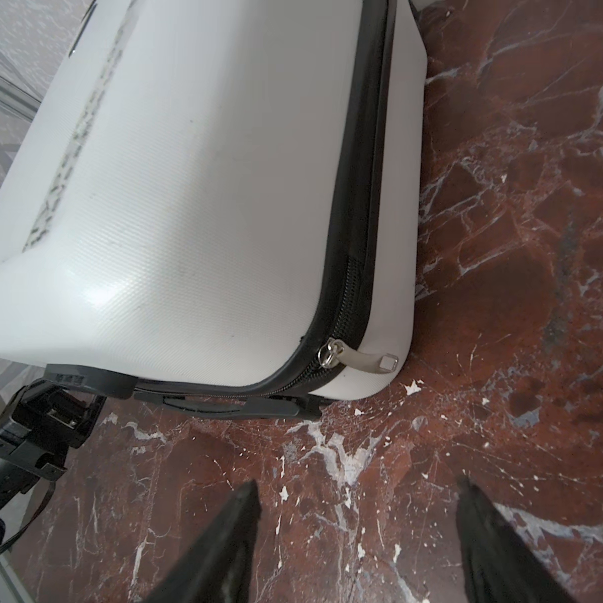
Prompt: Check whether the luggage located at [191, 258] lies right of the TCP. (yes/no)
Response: No.

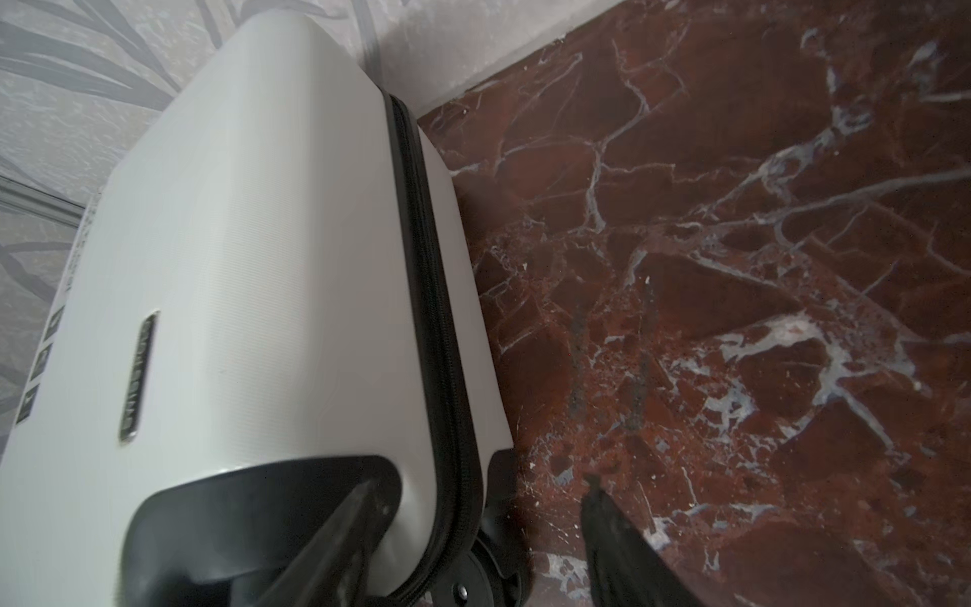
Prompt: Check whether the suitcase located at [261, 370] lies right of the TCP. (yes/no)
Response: No.

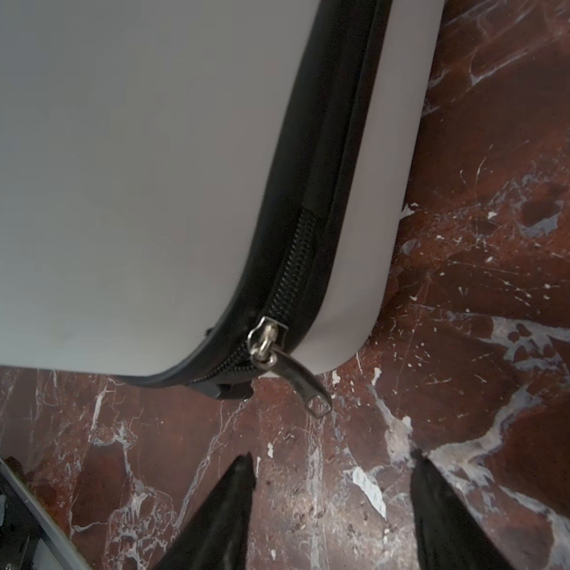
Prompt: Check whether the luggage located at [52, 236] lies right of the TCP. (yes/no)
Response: No.

